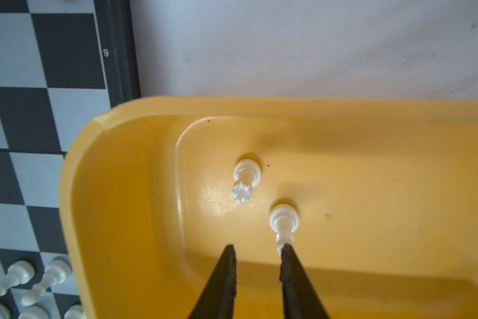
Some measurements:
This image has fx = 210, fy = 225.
Question: Determine the left-right offset of the yellow tray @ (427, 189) from the fingertips.
[A] right 108 millimeters
[B] left 108 millimeters
Answer: A

Question: How far is it, along the gripper's heading, from the fingertips to the yellow tray?
[A] 42 millimeters
[B] 60 millimeters
Answer: A

